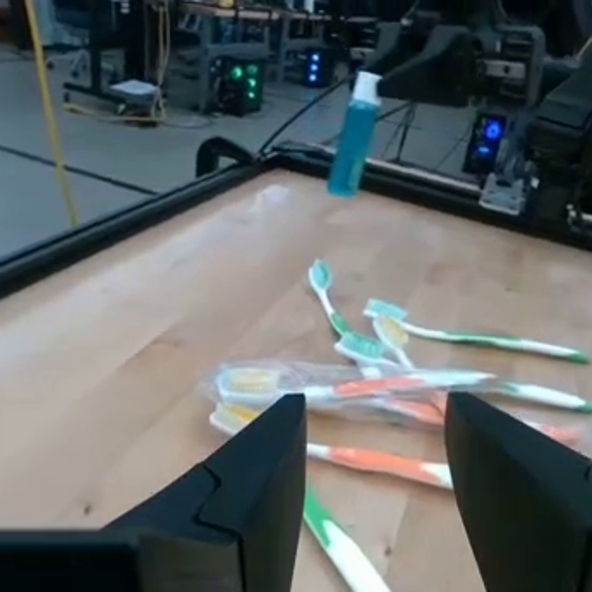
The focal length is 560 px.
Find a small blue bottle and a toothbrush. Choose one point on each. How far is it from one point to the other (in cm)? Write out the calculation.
Small blue bottle: pixel (361, 117), depth ≈ 40.9 cm
Toothbrush: pixel (380, 308), depth ≈ 43.0 cm
Offset across the image ≈ 14.1 cm
Depth offset = 43.0 - 40.9 = 2.1 cm
Total distance = √(offset across the image² + depth offset²) = √(14.1² + 2.1²) = 14.3 cm
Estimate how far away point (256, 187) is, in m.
0.682
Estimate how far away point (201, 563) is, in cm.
4.5
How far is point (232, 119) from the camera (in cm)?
492.9
